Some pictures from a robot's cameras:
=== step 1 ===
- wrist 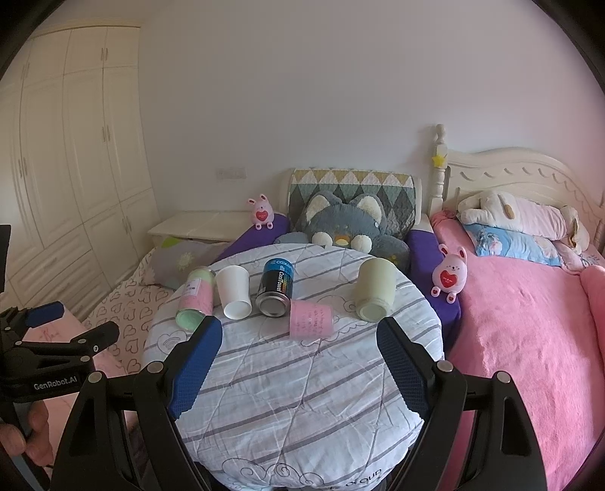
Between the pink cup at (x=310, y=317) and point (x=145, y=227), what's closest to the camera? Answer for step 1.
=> the pink cup at (x=310, y=317)
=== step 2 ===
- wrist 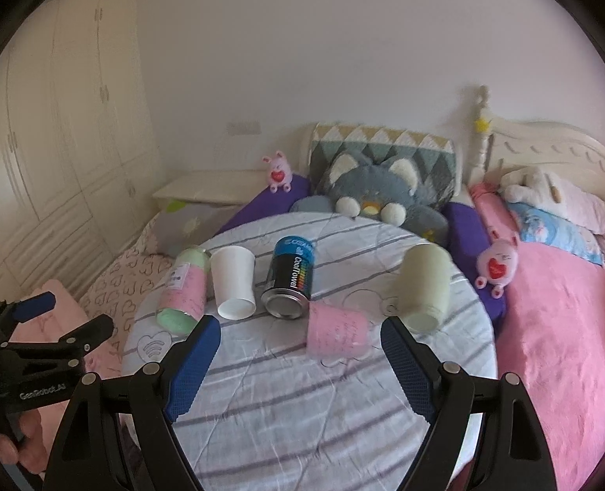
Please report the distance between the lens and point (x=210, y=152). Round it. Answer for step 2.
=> around 152 centimetres
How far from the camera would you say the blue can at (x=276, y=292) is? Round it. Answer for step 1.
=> around 39 centimetres
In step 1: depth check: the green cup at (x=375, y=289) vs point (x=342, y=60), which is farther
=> point (x=342, y=60)
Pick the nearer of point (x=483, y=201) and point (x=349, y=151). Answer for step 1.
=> point (x=483, y=201)
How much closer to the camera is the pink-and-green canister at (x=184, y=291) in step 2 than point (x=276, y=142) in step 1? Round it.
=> 98 centimetres
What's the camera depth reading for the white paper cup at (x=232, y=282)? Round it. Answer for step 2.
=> around 30 centimetres
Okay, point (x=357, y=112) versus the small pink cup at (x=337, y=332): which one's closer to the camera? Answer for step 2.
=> the small pink cup at (x=337, y=332)
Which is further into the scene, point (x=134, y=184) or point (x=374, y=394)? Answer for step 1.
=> point (x=134, y=184)
